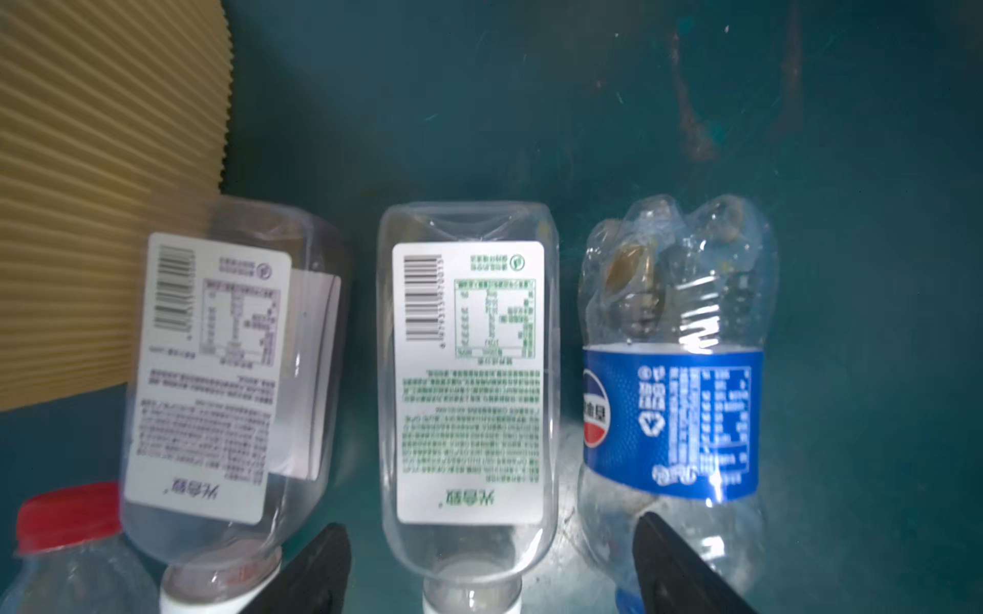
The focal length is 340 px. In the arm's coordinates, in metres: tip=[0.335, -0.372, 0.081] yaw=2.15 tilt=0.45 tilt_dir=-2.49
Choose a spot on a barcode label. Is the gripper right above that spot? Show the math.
Barcode label: pixel (421, 267)
Spot straight below the gripper: (484, 491)
Error right in the picture: about -0.021 m
Error up in the picture: about 0.072 m
Picture right, in the arm's axes = (cos(yaw), sin(yaw)) = (cos(2.15), sin(2.15)) = (-0.547, 0.837)
Picture up, in the arm's axes = (-sin(yaw), cos(yaw)) = (-0.837, -0.547)
Move = error right * picture right + error up * picture up = -0.021 * (-0.547, 0.837) + 0.072 * (-0.837, -0.547) = (-0.049, -0.057) m
New position = tip + move = (0.335, -0.372) + (-0.049, -0.057) = (0.286, -0.429) m
Distance to move = sqrt((-0.049)^2 + (-0.057)^2) = 0.075 m
Lined up (within 0.02 m)? 0.075 >= 0.02, so no
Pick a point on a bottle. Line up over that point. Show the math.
Bottle: pixel (469, 259)
Spot straight below the gripper: (484, 491)
Error right in the picture: about -0.005 m
Error up in the picture: about 0.075 m
Picture right, in the arm's axes = (cos(yaw), sin(yaw)) = (cos(2.15), sin(2.15)) = (-0.547, 0.837)
Picture up, in the arm's axes = (-sin(yaw), cos(yaw)) = (-0.837, -0.547)
Move = error right * picture right + error up * picture up = -0.005 * (-0.547, 0.837) + 0.075 * (-0.837, -0.547) = (-0.060, -0.045) m
New position = tip + move = (0.335, -0.372) + (-0.060, -0.045) = (0.275, -0.417) m
Distance to move = sqrt((-0.060)^2 + (-0.045)^2) = 0.075 m
Lined up before moving (within 0.02 m)? 0.075 >= 0.02, so no
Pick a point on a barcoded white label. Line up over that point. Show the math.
Barcoded white label: pixel (216, 288)
Spot straight below the gripper: (484, 491)
Error right in the picture: about -0.093 m
Error up in the picture: about 0.067 m
Picture right, in the arm's axes = (cos(yaw), sin(yaw)) = (cos(2.15), sin(2.15)) = (-0.547, 0.837)
Picture up, in the arm's axes = (-sin(yaw), cos(yaw)) = (-0.837, -0.547)
Move = error right * picture right + error up * picture up = -0.093 * (-0.547, 0.837) + 0.067 * (-0.837, -0.547) = (-0.005, -0.114) m
New position = tip + move = (0.335, -0.372) + (-0.005, -0.114) = (0.330, -0.486) m
Distance to move = sqrt((-0.005)^2 + (-0.114)^2) = 0.114 m
Lined up before moving (within 0.02 m)? 0.114 >= 0.02, so no
